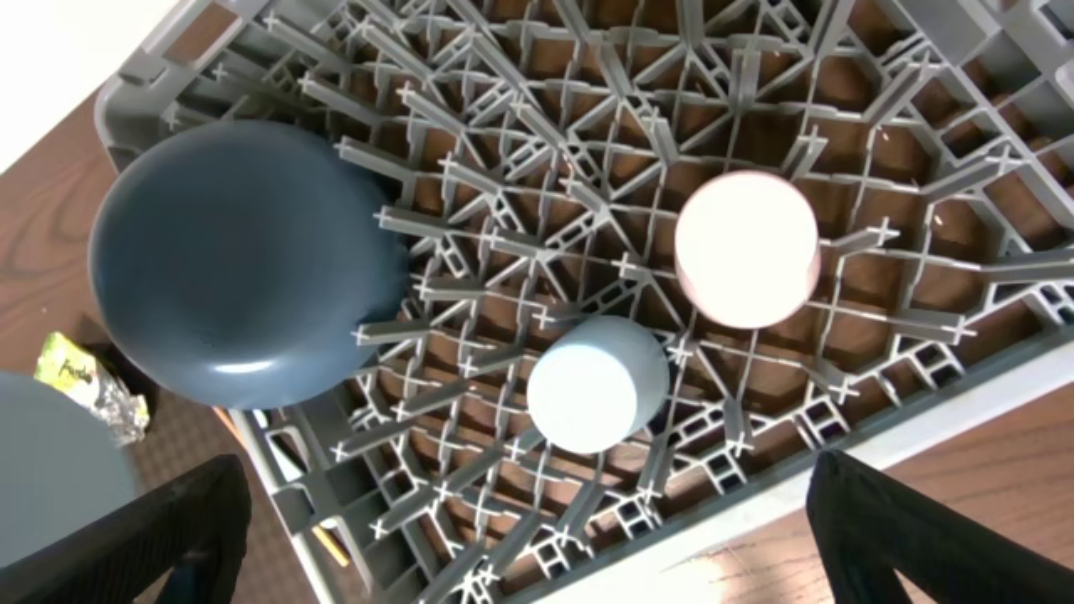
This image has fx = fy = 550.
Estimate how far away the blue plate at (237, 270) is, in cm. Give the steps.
Physical size ≈ 18.7 cm
Opposite edges: (193, 128), (299, 401)
Size in pixels = √((299 - 193)² + (401 - 128)²) = 293 px
Distance from the camera = focal length · physical size / size in pixels = 550 · 18.7 / 293 = 35.1 cm
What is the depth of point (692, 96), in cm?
34.2
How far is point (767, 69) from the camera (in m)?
0.335
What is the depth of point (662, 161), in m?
0.348
